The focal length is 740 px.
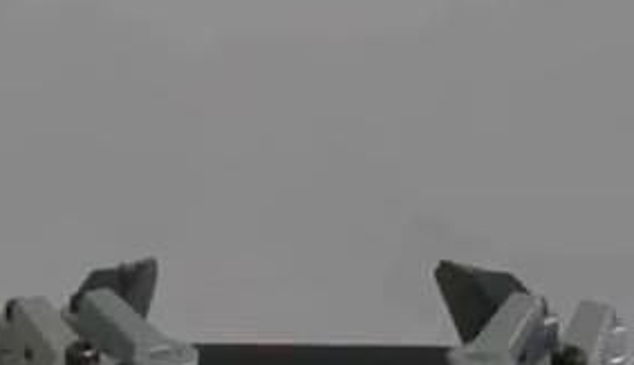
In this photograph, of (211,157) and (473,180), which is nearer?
(473,180)

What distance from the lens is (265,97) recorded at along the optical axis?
21.14 inches

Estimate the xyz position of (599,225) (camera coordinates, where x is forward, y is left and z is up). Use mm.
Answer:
(442, -162, -23)

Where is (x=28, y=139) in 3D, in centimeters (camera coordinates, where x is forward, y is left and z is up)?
(64.3, 26.1, 3.8)

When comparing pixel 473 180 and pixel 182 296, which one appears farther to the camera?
pixel 182 296

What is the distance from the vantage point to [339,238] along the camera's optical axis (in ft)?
1.689

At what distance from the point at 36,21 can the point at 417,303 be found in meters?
0.414

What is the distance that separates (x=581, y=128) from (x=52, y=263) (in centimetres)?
44.3

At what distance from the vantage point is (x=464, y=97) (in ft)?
1.550

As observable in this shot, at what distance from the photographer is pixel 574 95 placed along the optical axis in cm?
44.4

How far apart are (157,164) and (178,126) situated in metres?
0.036

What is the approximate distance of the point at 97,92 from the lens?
1.990ft

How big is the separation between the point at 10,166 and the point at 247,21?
10.86 inches

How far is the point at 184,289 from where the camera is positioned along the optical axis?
0.574 m

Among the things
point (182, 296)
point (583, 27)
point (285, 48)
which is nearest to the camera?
point (583, 27)

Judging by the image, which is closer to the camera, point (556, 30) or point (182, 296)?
point (556, 30)

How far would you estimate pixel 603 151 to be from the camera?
17.26 inches

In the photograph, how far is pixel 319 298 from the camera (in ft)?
1.717

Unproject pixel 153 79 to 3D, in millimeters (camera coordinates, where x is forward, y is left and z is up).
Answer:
(581, 133, 84)

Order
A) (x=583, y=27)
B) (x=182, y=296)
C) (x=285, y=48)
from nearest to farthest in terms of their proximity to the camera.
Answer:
(x=583, y=27) → (x=285, y=48) → (x=182, y=296)

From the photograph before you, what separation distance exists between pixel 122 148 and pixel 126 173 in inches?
0.82

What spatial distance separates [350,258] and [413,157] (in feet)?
0.270

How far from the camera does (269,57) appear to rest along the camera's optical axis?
0.534 m
